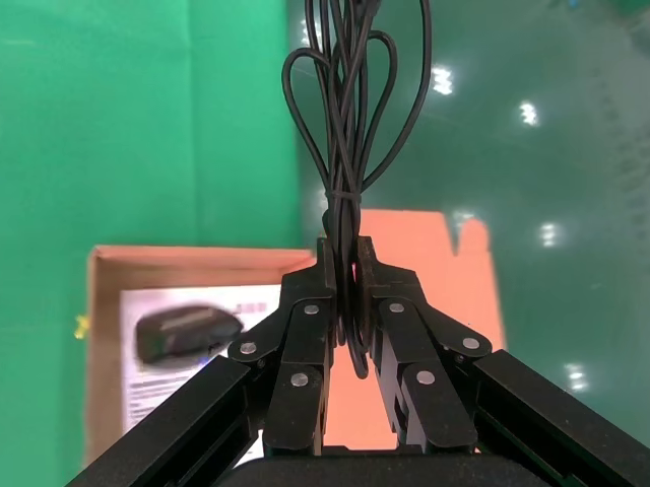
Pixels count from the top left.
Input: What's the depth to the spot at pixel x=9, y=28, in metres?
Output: 0.361
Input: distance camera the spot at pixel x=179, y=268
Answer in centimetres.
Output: 37.7
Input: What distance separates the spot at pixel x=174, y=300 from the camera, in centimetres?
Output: 37.8
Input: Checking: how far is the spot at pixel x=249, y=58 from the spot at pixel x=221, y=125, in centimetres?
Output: 9.5
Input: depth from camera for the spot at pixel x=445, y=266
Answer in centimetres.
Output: 48.8
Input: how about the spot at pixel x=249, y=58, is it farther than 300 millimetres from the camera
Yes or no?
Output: yes
